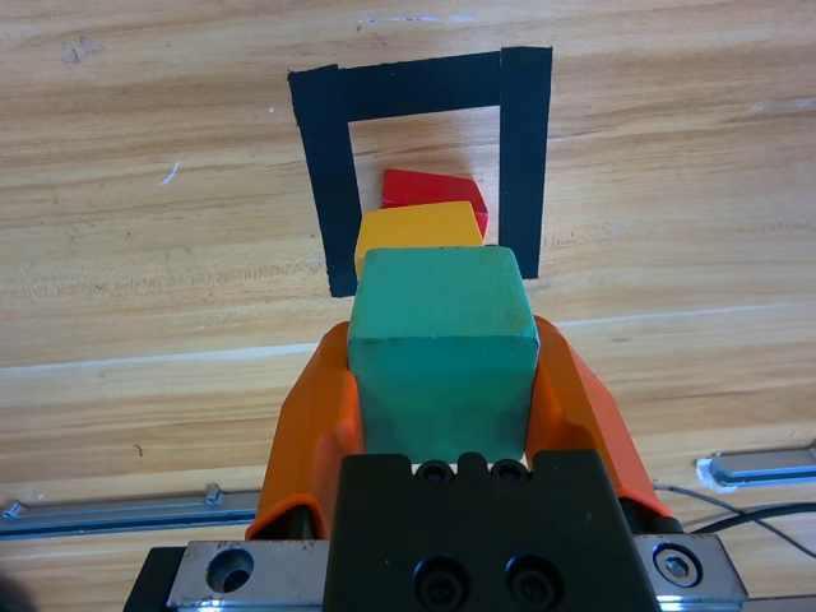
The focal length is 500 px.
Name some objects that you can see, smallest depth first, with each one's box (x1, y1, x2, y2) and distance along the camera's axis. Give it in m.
yellow block: [354, 201, 482, 278], 0.164 m
black tape: [288, 47, 552, 297], 0.197 m
red block: [382, 168, 488, 237], 0.205 m
metal rail: [705, 441, 816, 487], 0.311 m
metal rail: [0, 484, 260, 541], 0.322 m

